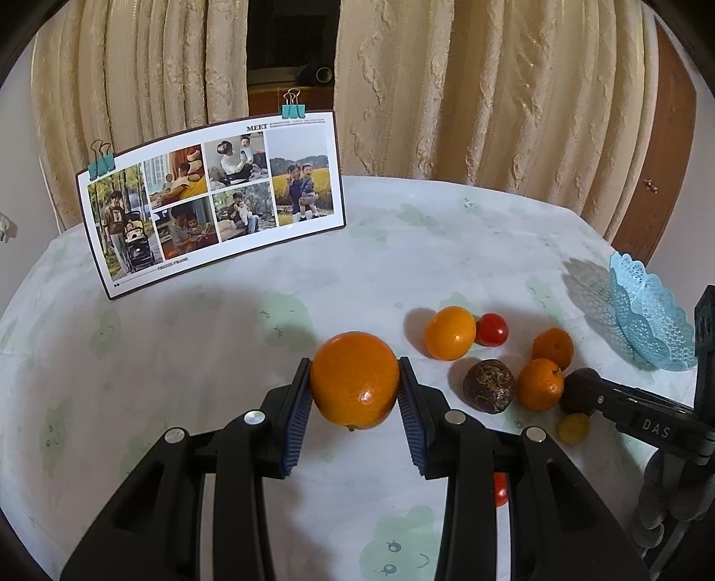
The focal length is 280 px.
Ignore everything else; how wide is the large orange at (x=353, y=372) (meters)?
0.033 m.
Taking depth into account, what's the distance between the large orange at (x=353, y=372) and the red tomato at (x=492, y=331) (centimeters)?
14.9 cm.
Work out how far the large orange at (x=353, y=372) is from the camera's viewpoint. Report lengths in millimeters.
95 mm.
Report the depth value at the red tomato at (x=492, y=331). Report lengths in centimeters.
19.6 cm.
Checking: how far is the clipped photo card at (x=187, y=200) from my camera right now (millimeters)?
223 mm.
